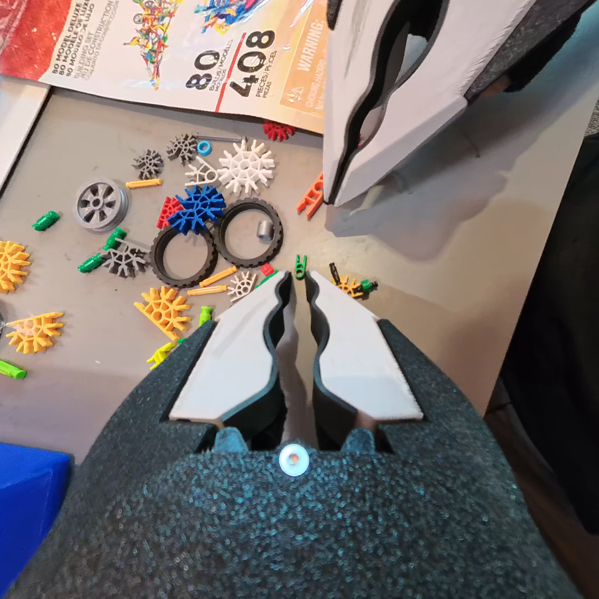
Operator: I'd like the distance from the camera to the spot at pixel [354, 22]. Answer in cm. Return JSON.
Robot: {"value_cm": 9.2}
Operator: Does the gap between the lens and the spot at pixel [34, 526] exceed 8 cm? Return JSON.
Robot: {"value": true}
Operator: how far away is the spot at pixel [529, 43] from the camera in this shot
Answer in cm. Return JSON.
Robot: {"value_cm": 7.5}
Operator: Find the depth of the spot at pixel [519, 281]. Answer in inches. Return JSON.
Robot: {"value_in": 5.4}
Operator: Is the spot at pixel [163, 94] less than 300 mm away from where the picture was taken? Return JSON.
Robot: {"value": true}
